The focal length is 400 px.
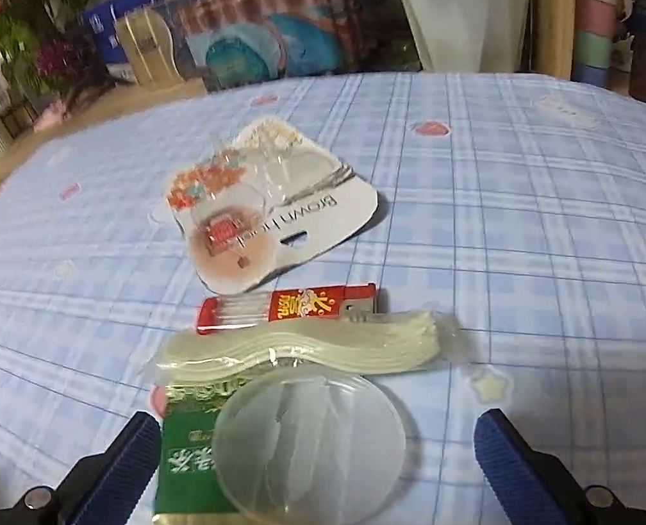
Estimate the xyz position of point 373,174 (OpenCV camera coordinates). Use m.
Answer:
(0.033, -0.057, 0.250)

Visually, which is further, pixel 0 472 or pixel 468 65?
pixel 468 65

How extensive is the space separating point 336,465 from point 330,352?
4.3 centimetres

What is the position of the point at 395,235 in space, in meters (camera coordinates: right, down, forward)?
(0.038, -0.015, 0.207)

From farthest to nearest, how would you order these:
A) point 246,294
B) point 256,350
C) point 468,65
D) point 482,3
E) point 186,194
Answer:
point 468,65
point 482,3
point 186,194
point 246,294
point 256,350

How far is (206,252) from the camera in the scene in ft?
0.708

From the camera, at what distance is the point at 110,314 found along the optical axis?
0.207 meters

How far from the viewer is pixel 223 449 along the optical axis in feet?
0.413

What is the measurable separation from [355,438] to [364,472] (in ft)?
0.046

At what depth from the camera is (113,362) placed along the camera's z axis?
18.2cm

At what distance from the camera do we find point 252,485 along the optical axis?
11.7cm

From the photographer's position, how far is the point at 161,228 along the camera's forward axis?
25.6 cm

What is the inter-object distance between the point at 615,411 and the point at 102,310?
0.882 ft

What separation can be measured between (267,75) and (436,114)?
0.233 meters

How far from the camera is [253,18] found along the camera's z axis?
15.20 inches

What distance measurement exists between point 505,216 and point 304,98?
24.5cm

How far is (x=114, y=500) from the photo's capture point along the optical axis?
71 mm

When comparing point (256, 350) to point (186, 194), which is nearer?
point (256, 350)

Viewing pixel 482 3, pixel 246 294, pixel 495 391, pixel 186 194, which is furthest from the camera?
pixel 482 3

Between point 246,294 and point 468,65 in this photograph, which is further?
point 468,65

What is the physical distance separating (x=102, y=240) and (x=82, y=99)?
2.504 ft

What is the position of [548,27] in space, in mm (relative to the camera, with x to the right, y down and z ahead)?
(240, -263, 321)

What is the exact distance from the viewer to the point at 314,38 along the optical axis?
0.387m
